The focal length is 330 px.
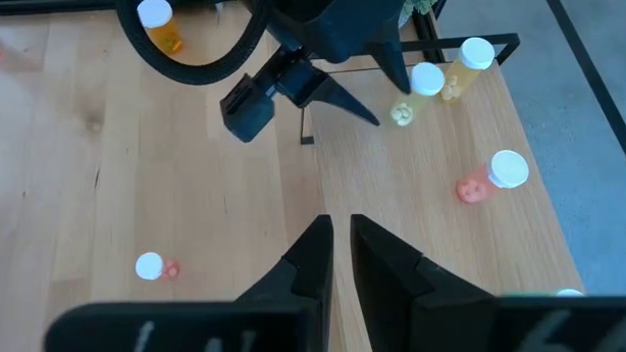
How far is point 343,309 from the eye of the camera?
244 mm

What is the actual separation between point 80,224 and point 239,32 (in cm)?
35.5

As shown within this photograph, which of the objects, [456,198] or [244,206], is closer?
[456,198]

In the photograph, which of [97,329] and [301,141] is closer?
[97,329]

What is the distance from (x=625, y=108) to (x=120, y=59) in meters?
1.961

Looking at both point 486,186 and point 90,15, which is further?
point 90,15

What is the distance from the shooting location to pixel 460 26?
1.571 metres

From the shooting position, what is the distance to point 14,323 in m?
0.363

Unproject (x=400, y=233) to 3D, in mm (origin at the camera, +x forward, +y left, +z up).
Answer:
(267, -71, -47)

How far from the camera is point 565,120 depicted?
1.427m

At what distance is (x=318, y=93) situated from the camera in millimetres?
223

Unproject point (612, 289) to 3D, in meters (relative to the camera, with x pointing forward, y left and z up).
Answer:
(1.207, -1.110, -0.420)

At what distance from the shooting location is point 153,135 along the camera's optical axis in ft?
1.476

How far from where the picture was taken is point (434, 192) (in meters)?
0.281

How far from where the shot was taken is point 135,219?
410mm

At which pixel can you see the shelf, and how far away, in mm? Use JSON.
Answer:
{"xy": [434, 214], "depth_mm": 273}

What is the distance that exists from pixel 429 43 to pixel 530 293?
0.228 metres

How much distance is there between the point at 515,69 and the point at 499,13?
1.088 feet
